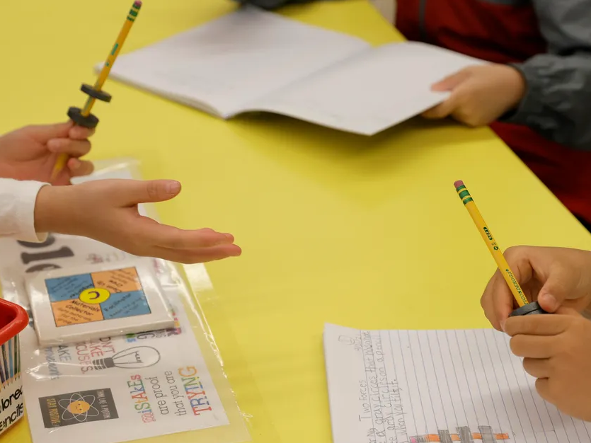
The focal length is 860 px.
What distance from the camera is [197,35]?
127cm

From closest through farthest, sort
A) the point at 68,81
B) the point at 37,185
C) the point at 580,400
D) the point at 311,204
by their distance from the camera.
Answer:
the point at 580,400
the point at 37,185
the point at 311,204
the point at 68,81

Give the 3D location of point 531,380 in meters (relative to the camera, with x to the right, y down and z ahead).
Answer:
(0.19, 0.13, 0.69)

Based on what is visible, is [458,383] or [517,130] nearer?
[458,383]

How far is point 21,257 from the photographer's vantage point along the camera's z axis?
0.83 meters

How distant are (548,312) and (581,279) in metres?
0.09

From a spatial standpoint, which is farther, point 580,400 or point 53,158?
point 53,158

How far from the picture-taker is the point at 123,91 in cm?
114

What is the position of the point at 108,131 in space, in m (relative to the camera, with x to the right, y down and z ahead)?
(-0.23, -0.11, 1.05)

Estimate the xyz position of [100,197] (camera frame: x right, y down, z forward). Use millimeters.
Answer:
(-166, -20, 725)

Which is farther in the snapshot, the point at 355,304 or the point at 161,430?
the point at 355,304

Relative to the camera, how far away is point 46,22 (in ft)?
4.34

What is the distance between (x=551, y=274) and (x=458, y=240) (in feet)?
0.60

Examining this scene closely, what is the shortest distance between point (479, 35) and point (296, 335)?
79 cm

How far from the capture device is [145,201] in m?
0.72

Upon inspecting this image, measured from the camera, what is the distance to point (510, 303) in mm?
677

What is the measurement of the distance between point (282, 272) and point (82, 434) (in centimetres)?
27

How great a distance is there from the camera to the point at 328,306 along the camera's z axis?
2.54 ft

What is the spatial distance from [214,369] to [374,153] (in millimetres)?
423

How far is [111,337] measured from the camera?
73 centimetres

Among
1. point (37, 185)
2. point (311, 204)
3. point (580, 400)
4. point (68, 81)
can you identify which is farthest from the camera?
point (68, 81)

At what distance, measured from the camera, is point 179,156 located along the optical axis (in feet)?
3.33

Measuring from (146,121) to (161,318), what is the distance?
0.40 meters
